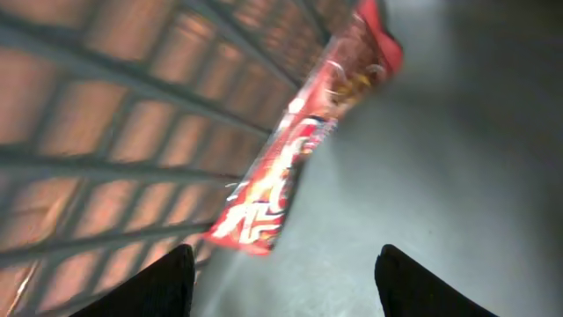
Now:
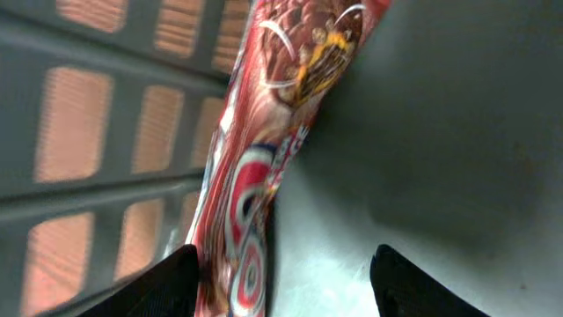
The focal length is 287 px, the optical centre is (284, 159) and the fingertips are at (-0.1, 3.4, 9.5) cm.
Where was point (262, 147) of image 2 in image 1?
[315, 118]
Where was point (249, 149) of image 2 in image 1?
[308, 117]
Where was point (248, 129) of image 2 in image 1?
[310, 109]
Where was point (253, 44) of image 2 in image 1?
[324, 71]
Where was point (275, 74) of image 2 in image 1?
[333, 87]
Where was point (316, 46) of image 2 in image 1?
[354, 80]
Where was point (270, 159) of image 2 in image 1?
[318, 125]
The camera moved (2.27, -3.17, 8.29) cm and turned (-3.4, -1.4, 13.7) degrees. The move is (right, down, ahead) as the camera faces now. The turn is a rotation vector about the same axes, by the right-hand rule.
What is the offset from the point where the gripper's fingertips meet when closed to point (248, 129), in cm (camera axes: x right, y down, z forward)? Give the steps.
Same point in image 1: (310, 109)
Lens distortion: small
With the camera's turn undone = (310, 109) rotated by (3.4, 1.4, -13.7) degrees = (303, 86)
Disparity in x = 303 - 248 = 55 px
Pixels from centre = 303 - 284 = 19 px
Depth = (focal length · move right - pixels from centre · move ahead) / disparity = (287 · 2.27 - 19 · 8.29) / 55 = (651.49 - 157.51) / 55 = 493.98 / 55 = 9.0 cm
Right of the camera = (x - centre x) · depth / focal length = (248 - 284) · 9.0 / 287 = -1.1 cm
Down from the camera = (y - centre y) · depth / focal length = (129 - 159) · 9.0 / 287 = -0.9 cm
From the fingertips = (right, down, depth) - fingertips = (-1.1, -0.9, 9.0) - (-0.1, 3.4, 9.5) = (-1.0, -4.3, -0.5) cm
Would closing now pinch that exact spot? no
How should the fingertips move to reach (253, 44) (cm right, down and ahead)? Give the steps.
Same point in image 1: (324, 71)
Lens distortion: small
With the camera's turn undone = (324, 71) rotated by (3.4, 1.4, -13.7) degrees = (307, 44)
Disparity in x = 307 - 253 = 54 px
Pixels from centre = 307 - 284 = 23 px
Depth = (focal length · move right - pixels from centre · move ahead) / disparity = (287 · 2.27 - 23 · 8.29) / 54 = (651.49 - 190.67) / 54 = 460.82 / 54 = 8.5 cm
Right of the camera = (x - centre x) · depth / focal length = (253 - 284) · 8.5 / 287 = -0.9 cm
Down from the camera = (y - centre y) · depth / focal length = (44 - 159) · 8.5 / 287 = -3.4 cm
From the fingertips = (right, down, depth) - fingertips = (-0.9, -3.4, 8.5) - (-0.1, 3.4, 9.5) = (-0.8, -6.8, -1.0) cm
Would closing now pinch that exact spot? no
